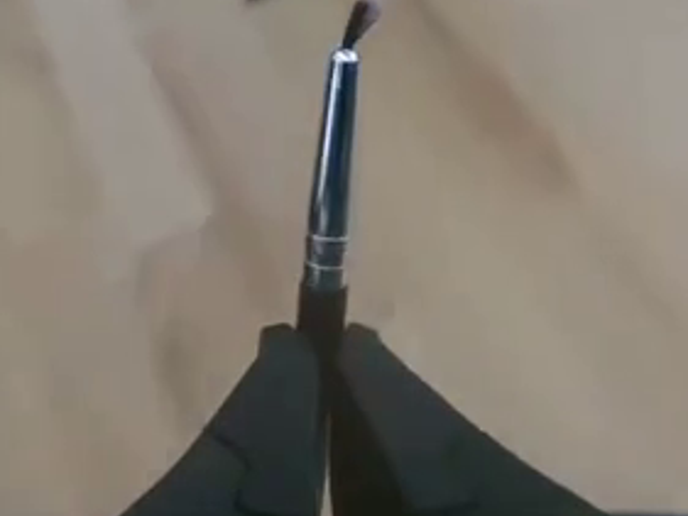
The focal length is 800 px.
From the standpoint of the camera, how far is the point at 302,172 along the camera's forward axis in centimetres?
35.2

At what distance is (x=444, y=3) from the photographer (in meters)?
0.394

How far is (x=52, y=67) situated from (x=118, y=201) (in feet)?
0.341

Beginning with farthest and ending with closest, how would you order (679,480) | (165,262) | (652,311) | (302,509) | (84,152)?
(84,152) → (165,262) → (652,311) → (679,480) → (302,509)

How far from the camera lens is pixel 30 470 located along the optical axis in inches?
11.62

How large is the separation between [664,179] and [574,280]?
0.193ft

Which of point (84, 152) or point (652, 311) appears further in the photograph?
point (84, 152)

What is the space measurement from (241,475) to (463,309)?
0.828 feet

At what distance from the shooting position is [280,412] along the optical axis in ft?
0.258

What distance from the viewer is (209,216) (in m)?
0.346

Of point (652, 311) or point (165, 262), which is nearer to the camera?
point (652, 311)

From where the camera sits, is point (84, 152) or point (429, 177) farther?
point (84, 152)

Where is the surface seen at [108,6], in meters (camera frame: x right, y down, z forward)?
(-0.131, -0.140, 0.423)

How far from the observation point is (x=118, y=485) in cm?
29.0

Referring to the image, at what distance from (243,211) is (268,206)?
11 millimetres

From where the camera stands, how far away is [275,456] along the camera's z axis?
0.070 meters

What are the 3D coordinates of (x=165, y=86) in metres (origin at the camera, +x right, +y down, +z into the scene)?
(-0.090, -0.086, 0.387)

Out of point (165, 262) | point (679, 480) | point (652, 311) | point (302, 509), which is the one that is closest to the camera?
point (302, 509)

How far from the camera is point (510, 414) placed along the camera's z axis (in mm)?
290

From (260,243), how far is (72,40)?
176mm

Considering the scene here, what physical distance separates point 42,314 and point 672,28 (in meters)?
0.305

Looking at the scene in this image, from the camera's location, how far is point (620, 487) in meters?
0.275

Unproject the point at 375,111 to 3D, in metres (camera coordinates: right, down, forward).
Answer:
(0.013, -0.067, 0.365)
